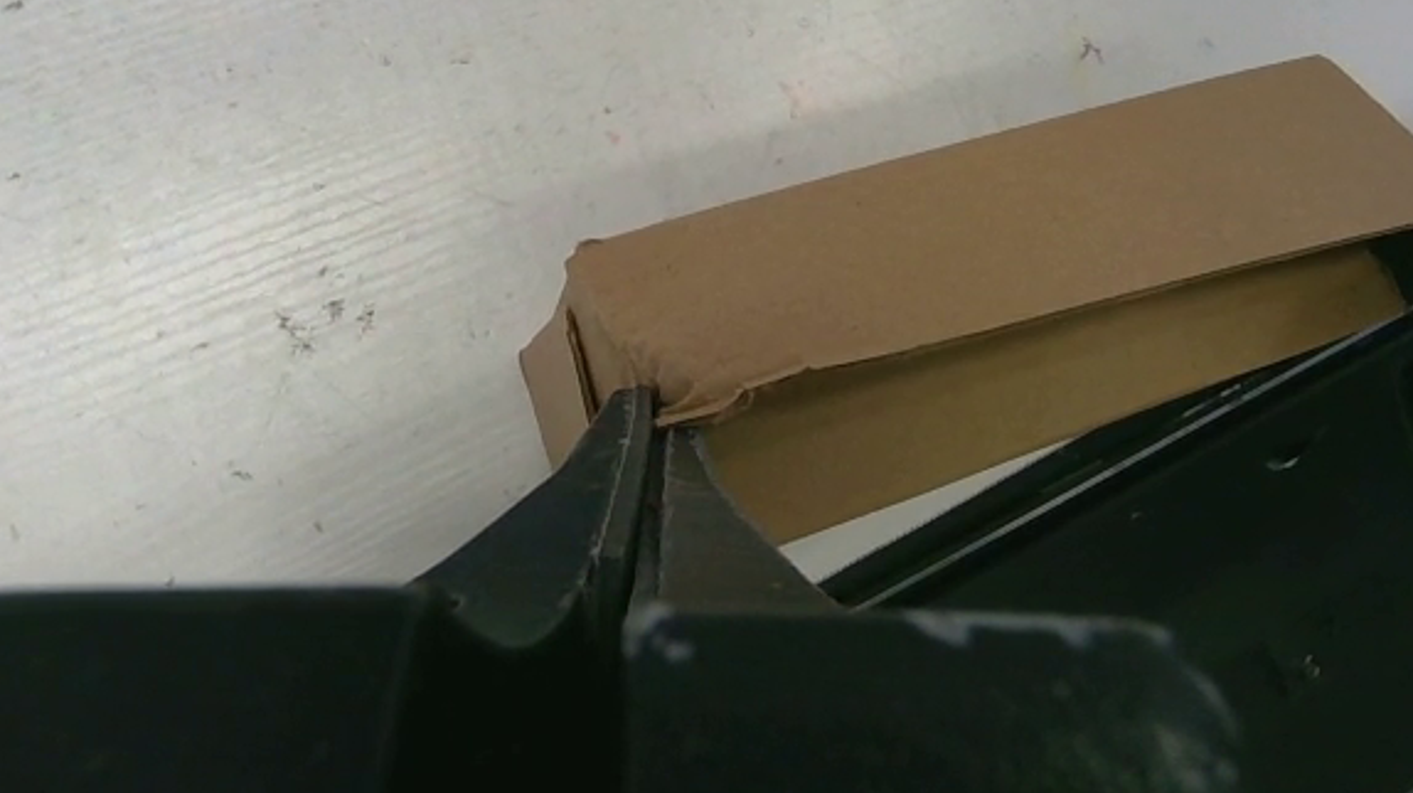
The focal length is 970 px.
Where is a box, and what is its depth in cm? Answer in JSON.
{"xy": [894, 326], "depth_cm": 16.6}
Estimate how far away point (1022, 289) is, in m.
0.174
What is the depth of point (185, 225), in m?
0.231
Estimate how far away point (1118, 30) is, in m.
0.305
